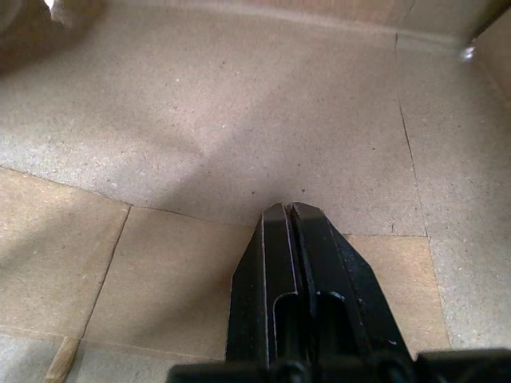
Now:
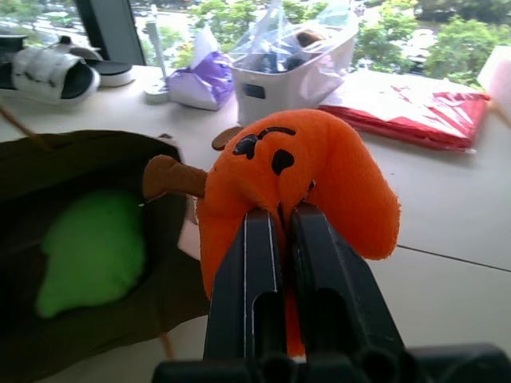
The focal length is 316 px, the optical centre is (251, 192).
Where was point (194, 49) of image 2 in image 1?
out of view
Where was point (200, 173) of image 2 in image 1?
moved
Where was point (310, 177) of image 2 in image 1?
moved
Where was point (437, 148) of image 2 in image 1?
out of view
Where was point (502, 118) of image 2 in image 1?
out of view
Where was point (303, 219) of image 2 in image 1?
on the gripper
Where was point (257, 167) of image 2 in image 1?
moved
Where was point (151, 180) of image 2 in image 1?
moved
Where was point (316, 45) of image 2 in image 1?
out of view
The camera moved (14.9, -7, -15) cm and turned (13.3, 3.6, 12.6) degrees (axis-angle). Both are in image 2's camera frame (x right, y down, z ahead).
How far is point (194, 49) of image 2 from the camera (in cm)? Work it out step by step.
Match in image 1: out of view, so can't triangulate
Depth ~ 53.6 cm
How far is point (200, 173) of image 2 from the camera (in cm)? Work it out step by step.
Match in image 1: it moved, so can't triangulate
Depth ~ 12.5 cm
